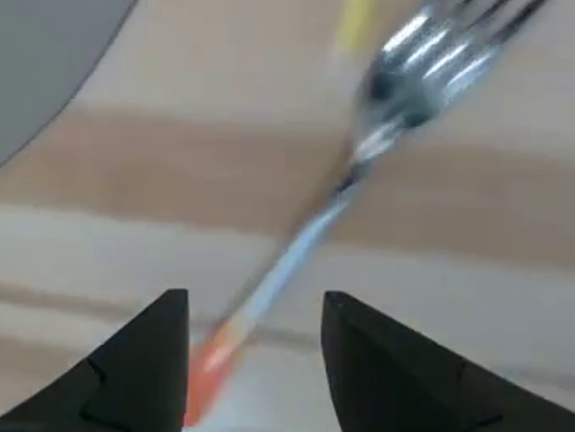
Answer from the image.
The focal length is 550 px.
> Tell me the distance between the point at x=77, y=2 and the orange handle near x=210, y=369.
about 138 mm
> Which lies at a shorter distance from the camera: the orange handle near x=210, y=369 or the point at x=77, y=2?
the point at x=77, y=2
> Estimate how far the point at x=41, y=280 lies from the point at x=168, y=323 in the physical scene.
about 140 mm
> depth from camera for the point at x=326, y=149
about 173 mm
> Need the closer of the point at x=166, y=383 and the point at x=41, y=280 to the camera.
the point at x=166, y=383
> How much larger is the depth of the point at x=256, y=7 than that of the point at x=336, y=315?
about 61 mm
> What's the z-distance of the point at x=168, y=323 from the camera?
about 86 mm
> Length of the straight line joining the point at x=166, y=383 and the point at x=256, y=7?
about 117 mm
